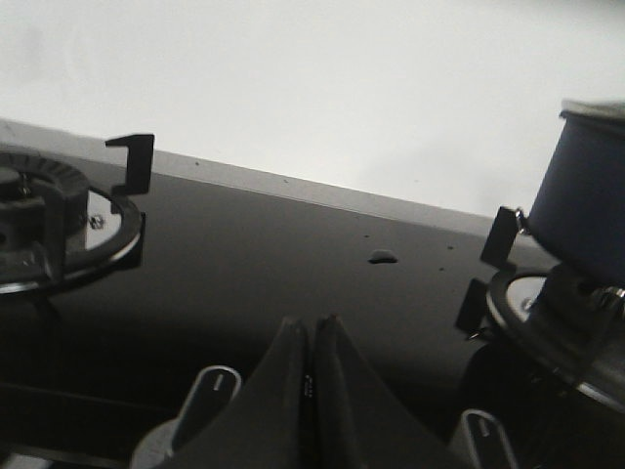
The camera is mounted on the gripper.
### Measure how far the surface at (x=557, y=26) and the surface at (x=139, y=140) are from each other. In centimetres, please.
44.9

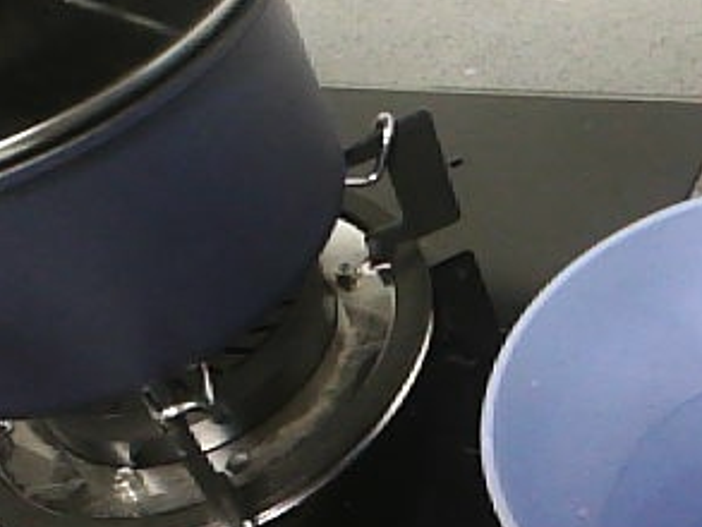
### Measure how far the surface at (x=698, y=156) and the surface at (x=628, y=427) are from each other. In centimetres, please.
16.1

